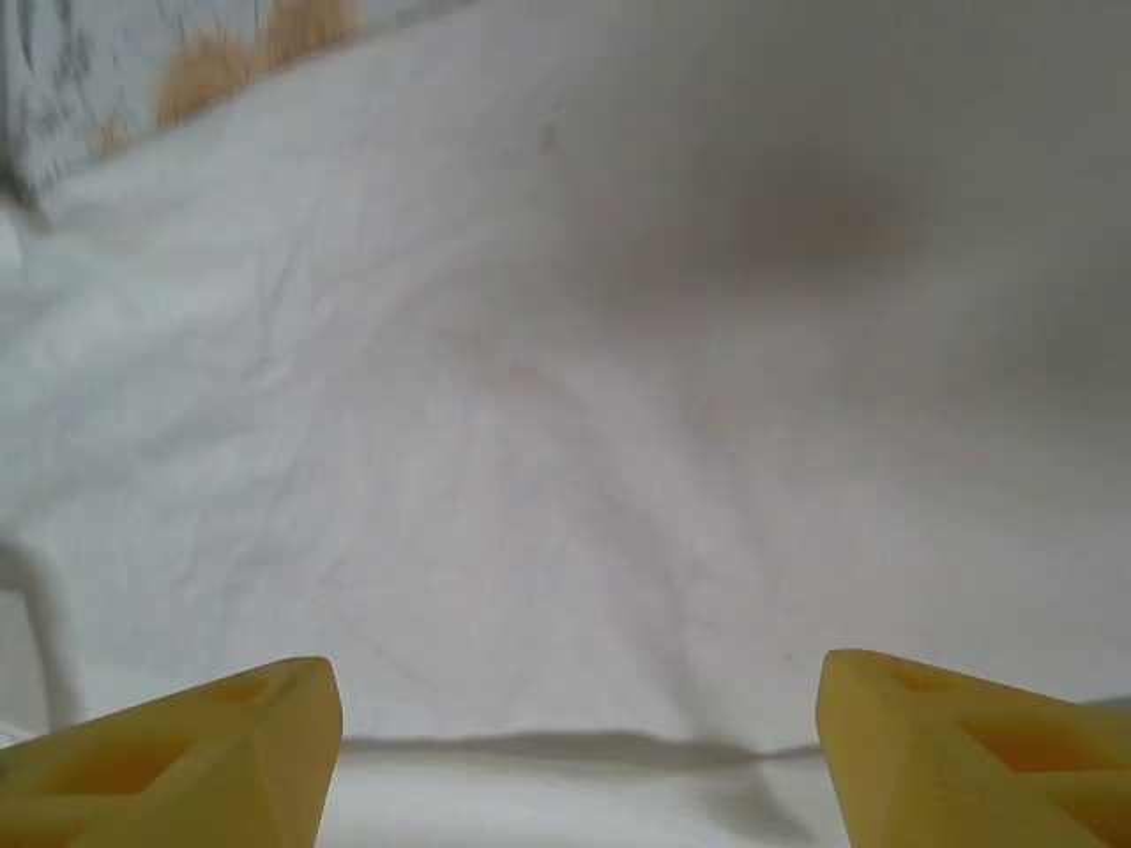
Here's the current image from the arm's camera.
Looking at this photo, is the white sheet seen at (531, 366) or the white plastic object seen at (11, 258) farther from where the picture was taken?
The white plastic object
